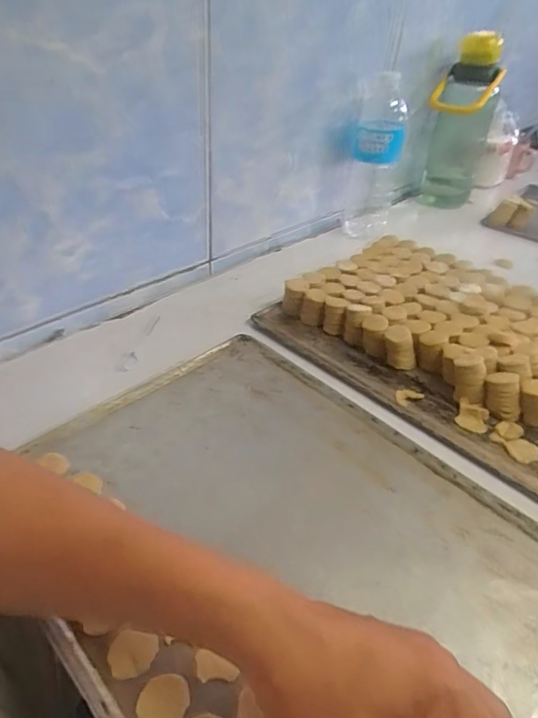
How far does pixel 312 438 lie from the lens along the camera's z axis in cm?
48.0

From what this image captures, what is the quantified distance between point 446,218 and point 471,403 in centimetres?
62.8

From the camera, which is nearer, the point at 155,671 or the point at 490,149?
the point at 155,671

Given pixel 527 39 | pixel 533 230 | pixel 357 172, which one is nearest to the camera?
pixel 357 172

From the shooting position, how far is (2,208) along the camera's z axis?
18.86 inches

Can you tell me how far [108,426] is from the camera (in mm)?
481

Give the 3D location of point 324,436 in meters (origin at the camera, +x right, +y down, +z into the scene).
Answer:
(0.055, 0.077, 0.483)

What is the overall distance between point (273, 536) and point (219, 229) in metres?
0.47

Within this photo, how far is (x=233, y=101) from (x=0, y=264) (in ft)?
1.16

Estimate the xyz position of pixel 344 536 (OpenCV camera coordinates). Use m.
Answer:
(0.063, 0.147, 0.403)

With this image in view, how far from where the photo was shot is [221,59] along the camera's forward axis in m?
0.58

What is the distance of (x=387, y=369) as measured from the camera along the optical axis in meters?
0.57

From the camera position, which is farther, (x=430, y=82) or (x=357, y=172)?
(x=430, y=82)

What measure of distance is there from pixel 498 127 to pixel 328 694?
3.925 ft

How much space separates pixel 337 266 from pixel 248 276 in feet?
0.47

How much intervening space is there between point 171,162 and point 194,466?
38.6 centimetres

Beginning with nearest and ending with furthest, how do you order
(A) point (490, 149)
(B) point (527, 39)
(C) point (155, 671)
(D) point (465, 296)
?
1. (C) point (155, 671)
2. (D) point (465, 296)
3. (A) point (490, 149)
4. (B) point (527, 39)

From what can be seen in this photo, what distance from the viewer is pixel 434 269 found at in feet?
2.31

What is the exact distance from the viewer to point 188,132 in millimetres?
612

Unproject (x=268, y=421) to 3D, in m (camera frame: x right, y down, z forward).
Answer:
(0.000, 0.064, 0.502)

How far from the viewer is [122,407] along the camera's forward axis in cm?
50.1

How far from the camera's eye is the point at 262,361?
56.9 cm

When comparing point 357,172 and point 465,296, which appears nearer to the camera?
point 465,296
